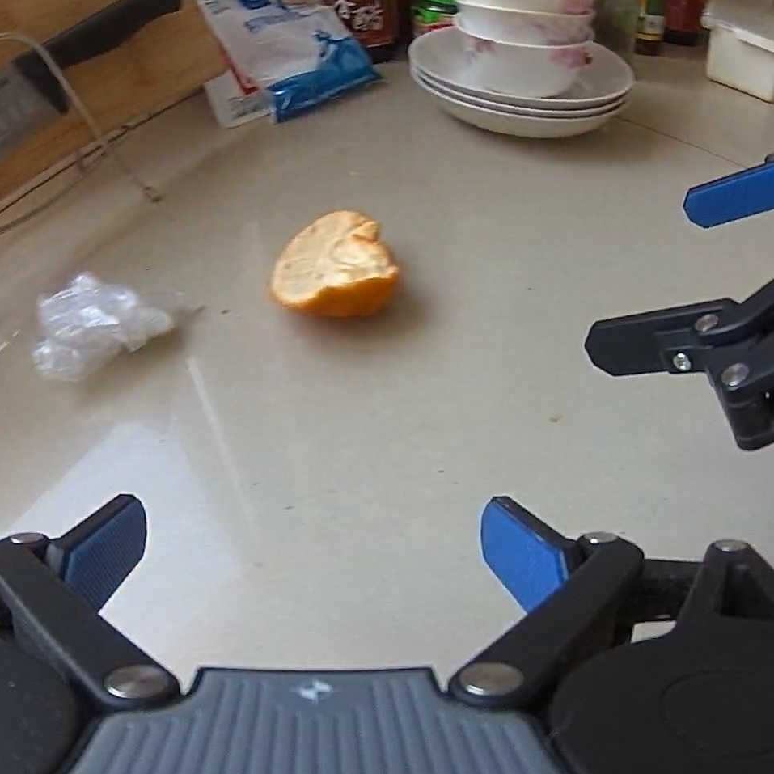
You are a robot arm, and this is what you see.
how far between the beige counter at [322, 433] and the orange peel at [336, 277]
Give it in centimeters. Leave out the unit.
7.5

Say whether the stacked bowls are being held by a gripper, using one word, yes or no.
No

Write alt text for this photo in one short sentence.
Robot grippers with blue-padded fingers over a beige counter holding an orange peel, crumpled clear plastic and stacked dishes.

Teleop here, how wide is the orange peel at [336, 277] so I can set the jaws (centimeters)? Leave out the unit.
6.2

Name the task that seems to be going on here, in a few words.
Clearing scraps off a counter

